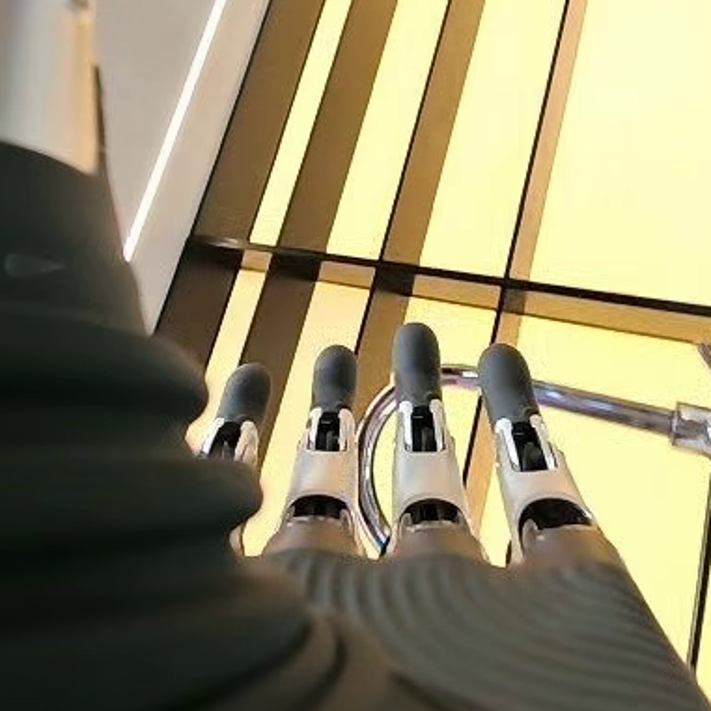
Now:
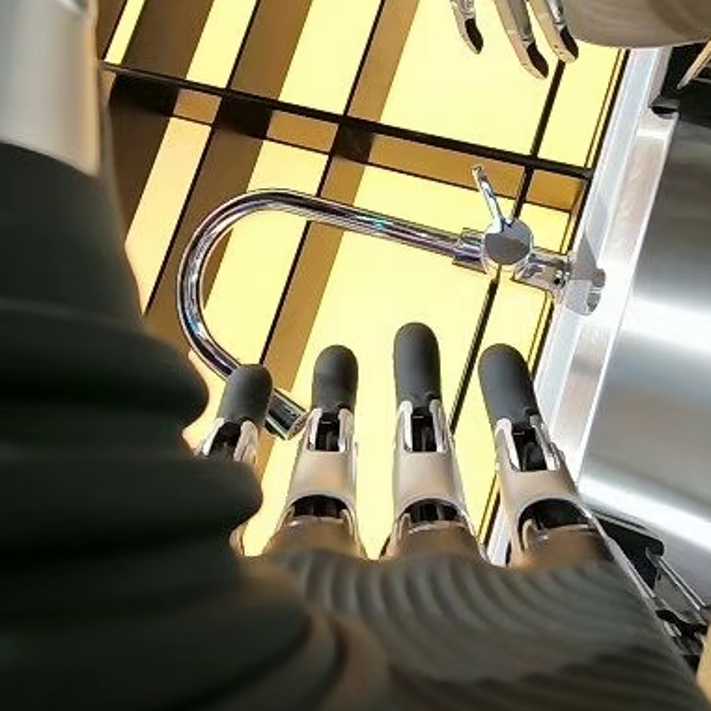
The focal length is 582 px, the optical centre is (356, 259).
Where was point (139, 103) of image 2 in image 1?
[287, 272]
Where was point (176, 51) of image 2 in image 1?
[317, 224]
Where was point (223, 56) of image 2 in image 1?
[368, 229]
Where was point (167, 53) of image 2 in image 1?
[313, 225]
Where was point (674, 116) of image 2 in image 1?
out of view
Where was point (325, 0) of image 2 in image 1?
[463, 161]
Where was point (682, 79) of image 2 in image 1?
out of view
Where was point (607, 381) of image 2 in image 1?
out of view
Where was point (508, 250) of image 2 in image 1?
out of view
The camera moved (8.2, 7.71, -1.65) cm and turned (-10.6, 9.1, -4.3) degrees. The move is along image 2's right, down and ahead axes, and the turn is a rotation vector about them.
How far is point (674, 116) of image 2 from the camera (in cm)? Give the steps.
Match in image 1: out of view, so can't triangulate
Estimated depth ≈ 52.9 cm
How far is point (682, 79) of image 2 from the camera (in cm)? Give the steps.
Match in image 1: out of view, so can't triangulate
Estimated depth ≈ 49.8 cm
